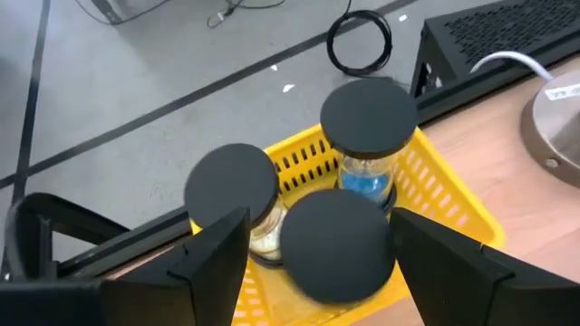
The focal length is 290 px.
Question: To get the black round cap at <369, 108> to the yellow tray at <436, 196>, which way does it have to go in the frame: down or up?
(A) down
(B) up
Answer: A

Question: With the gripper camera fixed, should the yellow tray at <436, 196> be shifted right or left to centre it horizontally?
(A) right
(B) left
Answer: B

Question: Moving the gripper left: does that take it toward the black round cap at <369, 108>?
(A) No
(B) Yes
Answer: A

